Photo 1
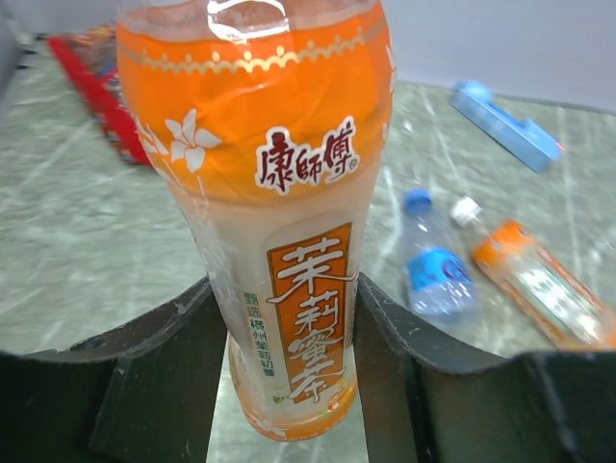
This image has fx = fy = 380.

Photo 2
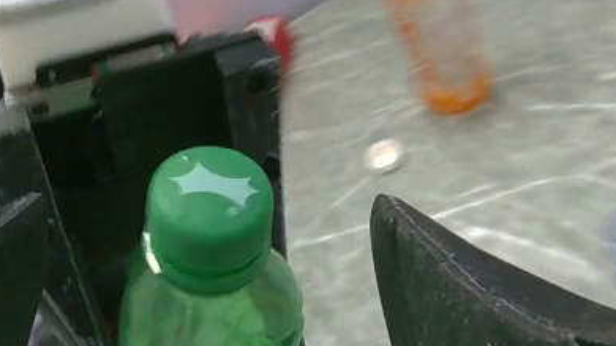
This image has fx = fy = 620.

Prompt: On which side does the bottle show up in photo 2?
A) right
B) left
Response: B

